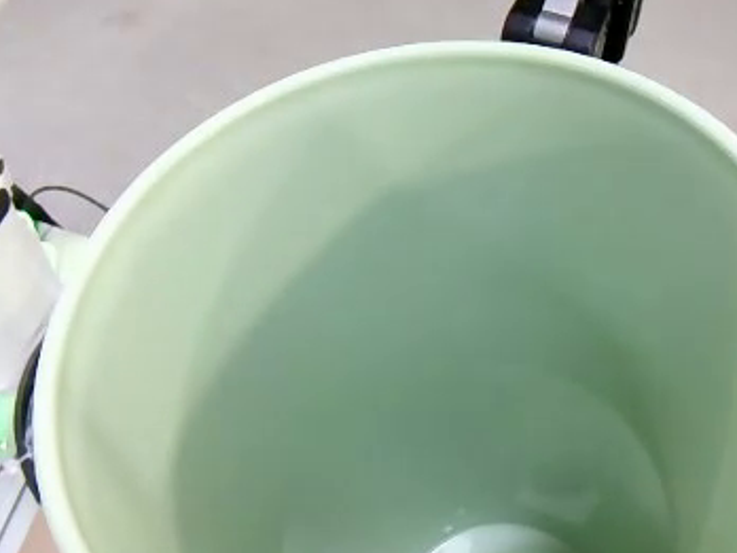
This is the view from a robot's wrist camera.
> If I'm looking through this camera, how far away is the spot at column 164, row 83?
About 1.978 meters.
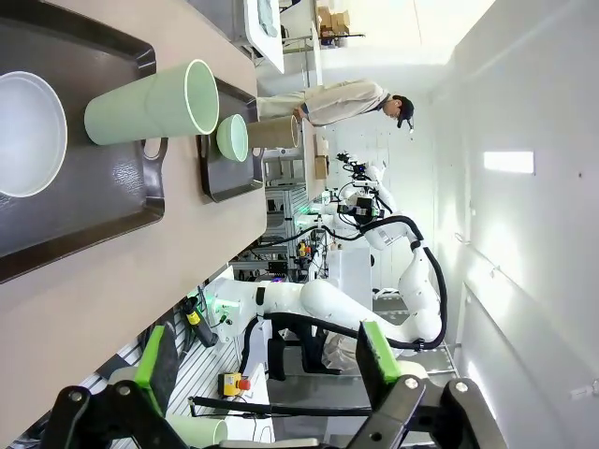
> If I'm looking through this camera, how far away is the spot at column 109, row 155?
About 0.414 meters.
